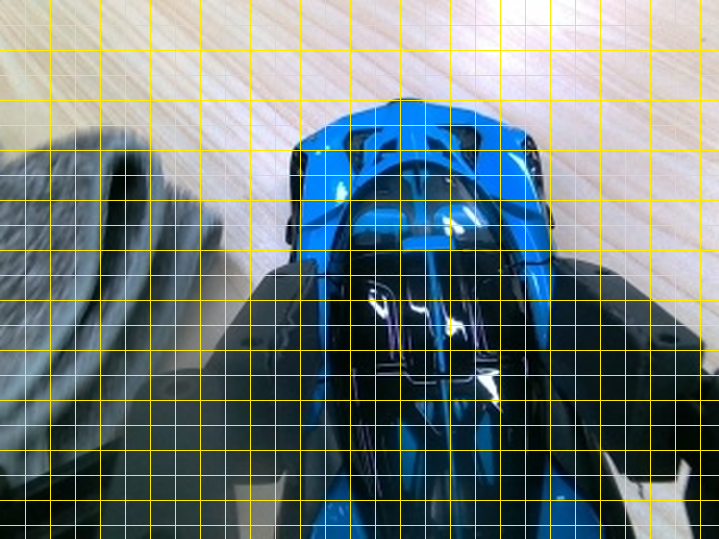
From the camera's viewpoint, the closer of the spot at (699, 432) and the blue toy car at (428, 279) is the spot at (699, 432).
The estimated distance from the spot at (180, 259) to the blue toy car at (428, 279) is 0.070m.
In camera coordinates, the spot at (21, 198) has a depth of 0.136m.
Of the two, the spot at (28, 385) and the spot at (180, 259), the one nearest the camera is the spot at (28, 385).
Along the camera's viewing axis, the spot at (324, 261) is 0.117m out.
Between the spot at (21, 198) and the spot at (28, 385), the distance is 0.057m.
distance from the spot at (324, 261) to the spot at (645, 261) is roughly 0.093m
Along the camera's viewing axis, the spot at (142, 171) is 0.134m out.
